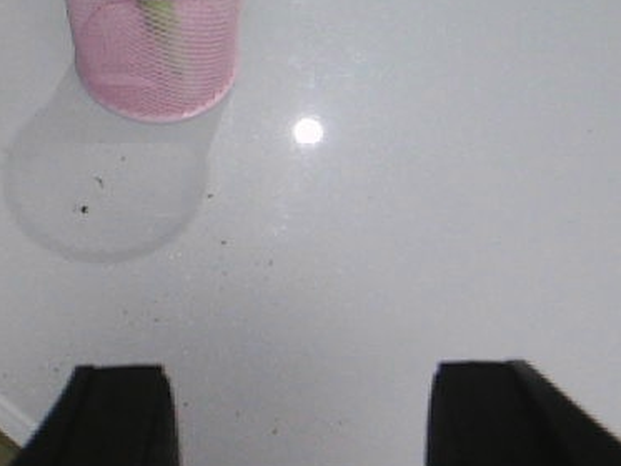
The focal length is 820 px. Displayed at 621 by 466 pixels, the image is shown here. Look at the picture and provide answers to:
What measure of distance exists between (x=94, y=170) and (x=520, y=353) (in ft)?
0.696

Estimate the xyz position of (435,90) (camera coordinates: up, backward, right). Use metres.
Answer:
(0.074, -0.428, 0.065)

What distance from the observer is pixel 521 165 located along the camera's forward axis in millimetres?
416

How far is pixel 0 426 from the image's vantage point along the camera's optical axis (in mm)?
329

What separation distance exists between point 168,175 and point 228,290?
64 mm

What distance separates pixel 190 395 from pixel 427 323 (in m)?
0.110

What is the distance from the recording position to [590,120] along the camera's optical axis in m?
0.434

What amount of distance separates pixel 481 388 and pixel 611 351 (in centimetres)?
29.6

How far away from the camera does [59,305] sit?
0.351m

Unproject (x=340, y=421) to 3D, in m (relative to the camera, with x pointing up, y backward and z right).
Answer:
(-0.079, -0.349, 0.012)

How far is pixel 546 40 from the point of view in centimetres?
45.3

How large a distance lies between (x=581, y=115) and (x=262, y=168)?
0.568 feet

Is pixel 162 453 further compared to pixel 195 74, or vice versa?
pixel 195 74

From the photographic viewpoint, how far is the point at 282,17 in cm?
43.3

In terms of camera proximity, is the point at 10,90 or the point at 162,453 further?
the point at 10,90

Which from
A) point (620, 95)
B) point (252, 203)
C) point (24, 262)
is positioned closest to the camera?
point (24, 262)

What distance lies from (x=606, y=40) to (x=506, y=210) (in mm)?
130

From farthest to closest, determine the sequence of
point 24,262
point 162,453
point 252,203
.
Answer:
point 252,203
point 24,262
point 162,453

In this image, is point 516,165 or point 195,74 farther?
point 516,165

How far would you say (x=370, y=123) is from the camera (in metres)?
0.414

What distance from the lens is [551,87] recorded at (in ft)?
1.441

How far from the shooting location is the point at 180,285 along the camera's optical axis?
0.363 meters

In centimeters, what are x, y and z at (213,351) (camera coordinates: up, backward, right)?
(-5.1, -35.3, -4.2)
